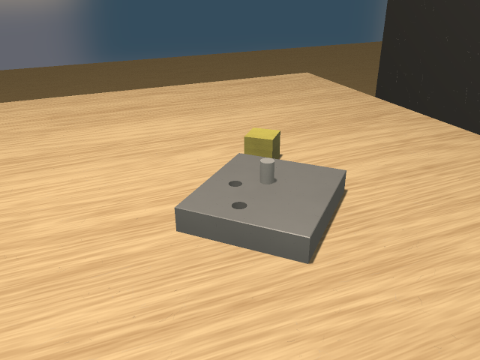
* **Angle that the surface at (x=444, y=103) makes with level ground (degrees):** 90
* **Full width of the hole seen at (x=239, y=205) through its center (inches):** 0.5
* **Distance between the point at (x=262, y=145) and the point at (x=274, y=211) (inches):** 5.2
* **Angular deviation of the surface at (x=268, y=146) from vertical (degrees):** 0
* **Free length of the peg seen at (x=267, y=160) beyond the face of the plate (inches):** 0.8
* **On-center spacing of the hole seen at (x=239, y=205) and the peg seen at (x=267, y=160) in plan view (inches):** 1.9
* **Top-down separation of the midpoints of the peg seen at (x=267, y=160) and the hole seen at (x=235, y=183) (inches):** 1.1
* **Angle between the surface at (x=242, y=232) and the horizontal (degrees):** 90
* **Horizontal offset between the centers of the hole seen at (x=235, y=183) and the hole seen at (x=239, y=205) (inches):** 1.5
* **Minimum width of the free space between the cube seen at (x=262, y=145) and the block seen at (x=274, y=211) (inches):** 0.9
